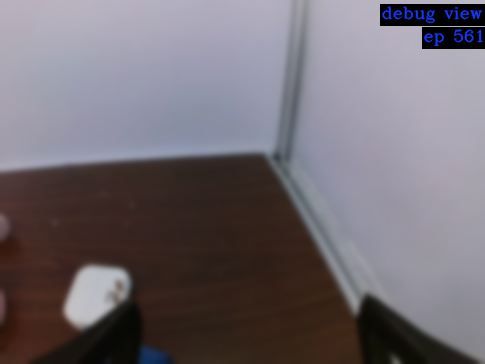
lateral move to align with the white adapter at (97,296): Left: 13 cm.
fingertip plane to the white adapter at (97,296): 6 cm.
